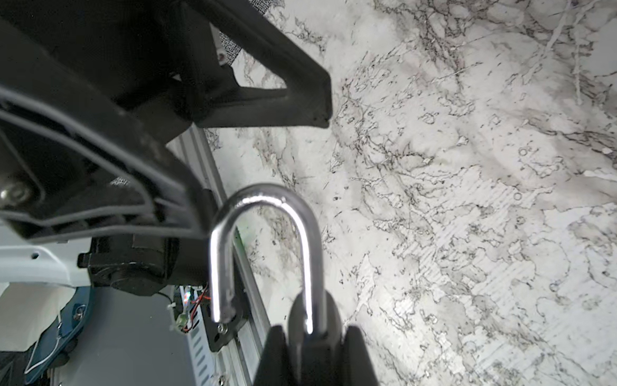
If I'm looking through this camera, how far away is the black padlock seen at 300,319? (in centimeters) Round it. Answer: ~8 cm
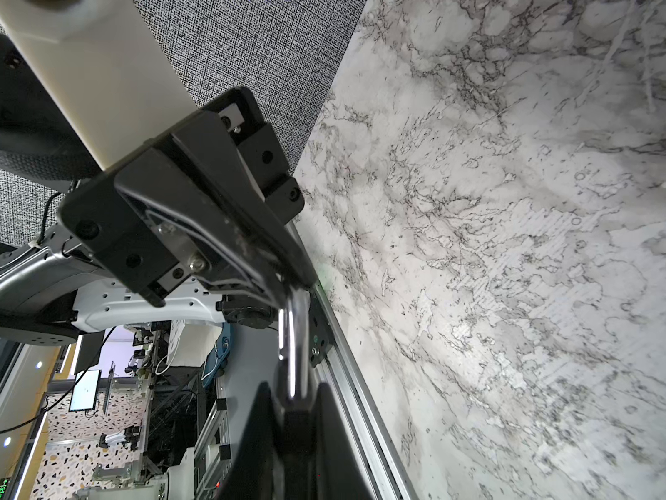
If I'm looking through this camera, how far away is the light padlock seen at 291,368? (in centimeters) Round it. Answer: ~7 cm
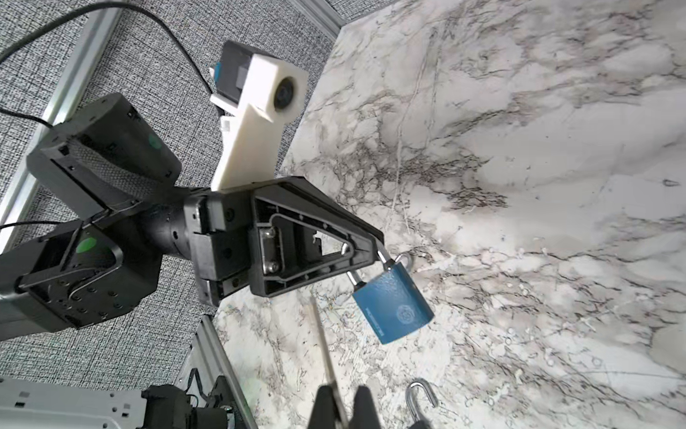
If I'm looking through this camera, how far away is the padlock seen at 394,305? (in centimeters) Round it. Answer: ~18 cm
